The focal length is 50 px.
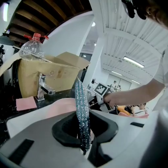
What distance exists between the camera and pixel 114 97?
0.725 feet

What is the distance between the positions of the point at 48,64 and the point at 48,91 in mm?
184

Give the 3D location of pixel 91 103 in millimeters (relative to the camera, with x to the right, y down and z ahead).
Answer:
(44, 112, 270)

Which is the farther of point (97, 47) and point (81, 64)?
point (97, 47)

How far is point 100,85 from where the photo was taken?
10.31 inches

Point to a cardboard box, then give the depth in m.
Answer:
(47, 77), 0.288 m

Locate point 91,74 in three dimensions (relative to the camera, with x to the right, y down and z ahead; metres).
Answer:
(0.253, -0.318, 1.592)

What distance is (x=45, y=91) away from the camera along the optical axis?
0.620 ft

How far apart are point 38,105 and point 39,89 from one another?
0.092m

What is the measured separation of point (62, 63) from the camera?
69.2cm

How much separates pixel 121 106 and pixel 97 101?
136.1 cm

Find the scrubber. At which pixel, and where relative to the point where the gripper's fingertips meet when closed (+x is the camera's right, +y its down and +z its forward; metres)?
(82, 114), offset (-0.007, -0.002, -0.032)

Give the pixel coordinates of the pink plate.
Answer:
[60, 107]

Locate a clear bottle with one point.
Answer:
(33,48)

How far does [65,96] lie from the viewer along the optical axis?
1.378ft

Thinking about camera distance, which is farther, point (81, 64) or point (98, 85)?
point (81, 64)

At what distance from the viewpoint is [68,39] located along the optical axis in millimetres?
862

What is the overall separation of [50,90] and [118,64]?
433.6cm

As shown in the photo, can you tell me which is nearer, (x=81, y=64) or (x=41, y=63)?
(x=41, y=63)

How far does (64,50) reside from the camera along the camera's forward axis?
2.936ft

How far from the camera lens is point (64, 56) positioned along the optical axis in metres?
0.750
